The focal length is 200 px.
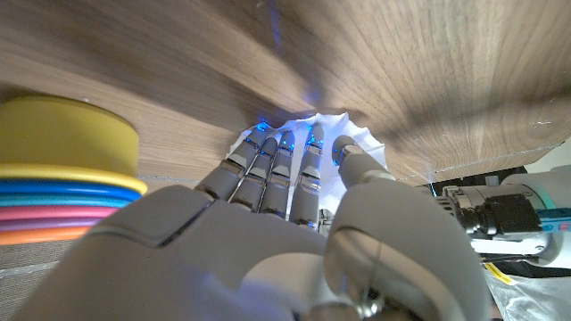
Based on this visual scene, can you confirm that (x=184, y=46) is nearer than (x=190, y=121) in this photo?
Yes

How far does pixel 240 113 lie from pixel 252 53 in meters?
0.052

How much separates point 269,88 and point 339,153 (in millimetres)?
59

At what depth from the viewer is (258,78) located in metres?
0.121

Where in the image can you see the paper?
(328, 173)

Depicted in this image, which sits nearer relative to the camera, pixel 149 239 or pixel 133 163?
pixel 149 239

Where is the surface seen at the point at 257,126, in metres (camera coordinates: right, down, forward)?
(-0.025, -0.031, 0.159)

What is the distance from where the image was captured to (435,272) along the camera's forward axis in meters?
0.048

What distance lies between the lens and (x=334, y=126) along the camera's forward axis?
0.171m

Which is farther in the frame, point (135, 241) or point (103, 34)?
point (103, 34)

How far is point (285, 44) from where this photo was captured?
0.101 m

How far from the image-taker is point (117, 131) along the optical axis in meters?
0.133

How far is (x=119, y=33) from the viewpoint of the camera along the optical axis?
0.291ft

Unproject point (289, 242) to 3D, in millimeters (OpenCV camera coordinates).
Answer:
(0, 21, 61)

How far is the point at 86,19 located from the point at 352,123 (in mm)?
170

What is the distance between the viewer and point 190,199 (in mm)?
67

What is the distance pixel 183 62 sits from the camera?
4.13 inches

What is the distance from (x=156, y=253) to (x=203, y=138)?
0.458 ft

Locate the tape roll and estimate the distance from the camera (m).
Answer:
(62, 169), 0.109 m
